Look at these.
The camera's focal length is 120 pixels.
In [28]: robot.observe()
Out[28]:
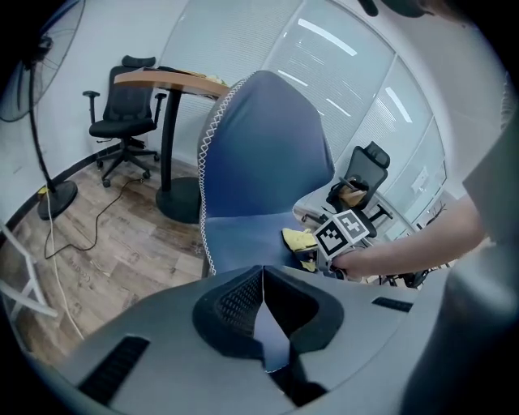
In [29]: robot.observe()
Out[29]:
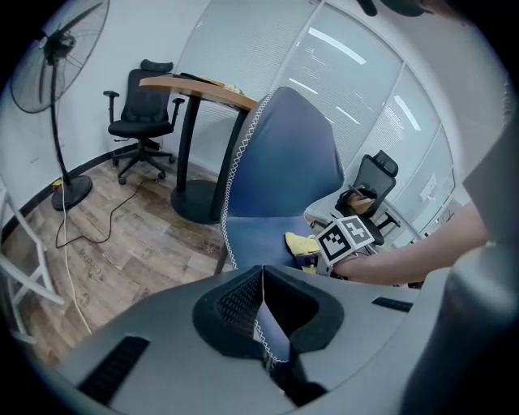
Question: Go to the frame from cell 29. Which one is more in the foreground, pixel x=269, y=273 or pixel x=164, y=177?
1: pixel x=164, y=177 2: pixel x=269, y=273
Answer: 2: pixel x=269, y=273

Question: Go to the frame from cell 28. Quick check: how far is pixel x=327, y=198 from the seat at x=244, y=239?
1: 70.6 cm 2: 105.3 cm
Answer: 2: 105.3 cm

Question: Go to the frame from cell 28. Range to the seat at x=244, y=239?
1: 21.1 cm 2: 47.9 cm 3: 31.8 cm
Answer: 3: 31.8 cm

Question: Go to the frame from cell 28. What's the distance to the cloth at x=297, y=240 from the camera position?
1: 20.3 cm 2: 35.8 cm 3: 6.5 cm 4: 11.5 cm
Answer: 2: 35.8 cm

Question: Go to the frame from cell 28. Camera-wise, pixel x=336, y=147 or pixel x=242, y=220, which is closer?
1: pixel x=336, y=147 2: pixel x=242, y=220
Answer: 2: pixel x=242, y=220

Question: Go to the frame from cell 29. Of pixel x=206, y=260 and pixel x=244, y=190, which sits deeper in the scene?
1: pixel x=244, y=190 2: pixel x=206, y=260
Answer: 2: pixel x=206, y=260

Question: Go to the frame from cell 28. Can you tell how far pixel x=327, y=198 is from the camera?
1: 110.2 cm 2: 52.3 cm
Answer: 1: 110.2 cm

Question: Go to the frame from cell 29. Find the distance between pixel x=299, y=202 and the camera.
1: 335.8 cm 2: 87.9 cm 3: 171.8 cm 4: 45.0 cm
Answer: 4: 45.0 cm

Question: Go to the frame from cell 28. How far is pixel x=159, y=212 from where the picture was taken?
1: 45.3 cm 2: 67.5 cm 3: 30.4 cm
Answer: 2: 67.5 cm

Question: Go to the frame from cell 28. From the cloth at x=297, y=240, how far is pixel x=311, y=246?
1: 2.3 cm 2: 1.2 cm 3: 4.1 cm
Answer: 3: 4.1 cm

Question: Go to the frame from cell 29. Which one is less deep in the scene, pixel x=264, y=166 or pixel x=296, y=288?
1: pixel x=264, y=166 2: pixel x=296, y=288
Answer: 2: pixel x=296, y=288

